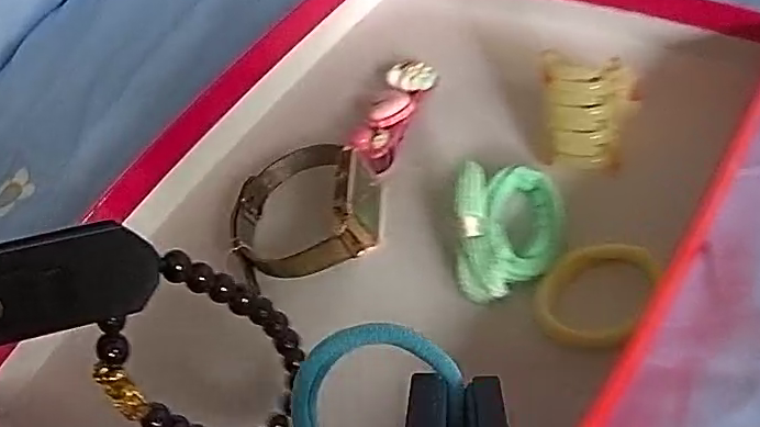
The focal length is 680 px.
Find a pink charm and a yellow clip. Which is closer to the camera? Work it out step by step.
Pink charm: at (392, 114), depth ≈ 26.4 cm
Yellow clip: at (585, 118), depth ≈ 22.1 cm
Comparison: 22.1 < 26.4
Answer: yellow clip
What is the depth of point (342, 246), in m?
0.228
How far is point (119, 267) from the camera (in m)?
0.134
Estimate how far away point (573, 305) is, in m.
0.200
